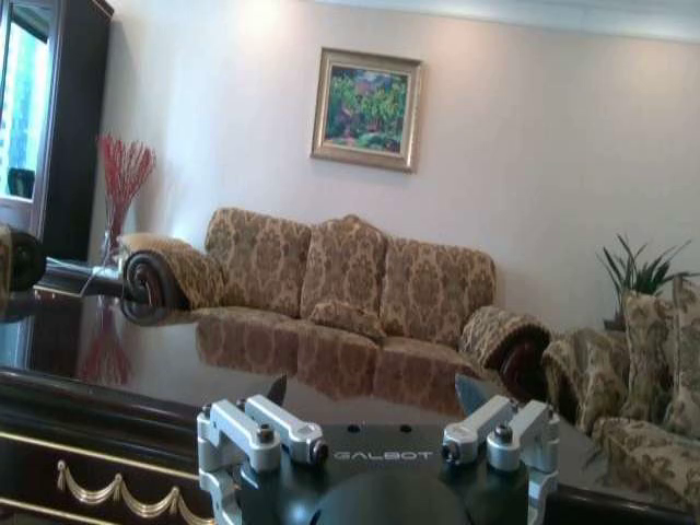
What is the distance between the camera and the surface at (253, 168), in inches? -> 113 inches
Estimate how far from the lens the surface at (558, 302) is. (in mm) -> 2669 millimeters
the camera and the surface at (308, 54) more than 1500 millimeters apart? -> yep
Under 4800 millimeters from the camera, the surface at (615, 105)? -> yep
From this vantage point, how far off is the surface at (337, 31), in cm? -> 282 centimeters
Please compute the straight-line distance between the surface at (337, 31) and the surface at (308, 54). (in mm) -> 264 millimeters
